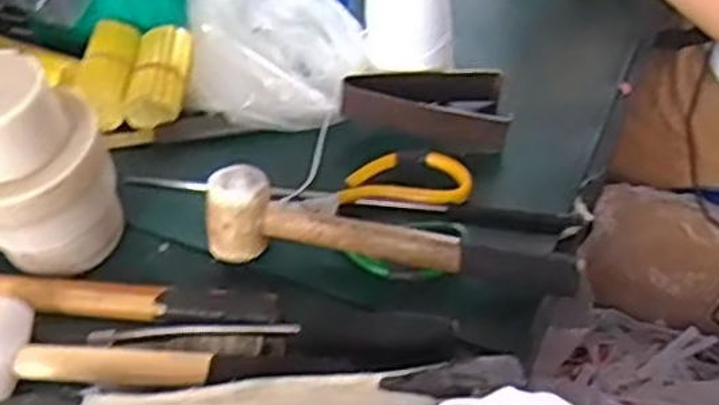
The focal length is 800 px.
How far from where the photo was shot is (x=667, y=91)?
1042mm

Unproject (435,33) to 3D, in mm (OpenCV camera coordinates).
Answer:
(61, -138, 676)

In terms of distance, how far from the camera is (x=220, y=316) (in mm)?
543

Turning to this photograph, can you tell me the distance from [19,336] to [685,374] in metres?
0.87

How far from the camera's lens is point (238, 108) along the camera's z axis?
680 mm

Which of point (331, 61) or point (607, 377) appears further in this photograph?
point (607, 377)

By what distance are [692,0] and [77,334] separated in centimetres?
64.3

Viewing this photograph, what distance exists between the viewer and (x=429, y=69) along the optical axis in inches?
27.10

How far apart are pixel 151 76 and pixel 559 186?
35.1 cm

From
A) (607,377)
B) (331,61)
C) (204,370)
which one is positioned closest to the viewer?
(204,370)

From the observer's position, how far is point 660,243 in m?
1.07

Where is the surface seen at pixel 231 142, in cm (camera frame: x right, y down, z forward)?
(-11.0, -5.0, 68.8)

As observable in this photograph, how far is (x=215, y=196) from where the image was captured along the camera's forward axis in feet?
1.84

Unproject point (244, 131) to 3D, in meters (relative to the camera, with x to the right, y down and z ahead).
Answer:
(-0.097, -0.059, 0.678)

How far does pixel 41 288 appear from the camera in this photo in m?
0.56

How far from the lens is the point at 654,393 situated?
3.476 feet

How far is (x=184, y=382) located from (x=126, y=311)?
8.4cm

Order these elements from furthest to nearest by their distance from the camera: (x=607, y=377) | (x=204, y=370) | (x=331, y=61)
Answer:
(x=607, y=377) → (x=331, y=61) → (x=204, y=370)

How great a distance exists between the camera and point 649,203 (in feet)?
3.42

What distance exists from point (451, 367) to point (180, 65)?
1.299 ft

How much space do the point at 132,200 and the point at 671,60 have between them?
0.72 meters
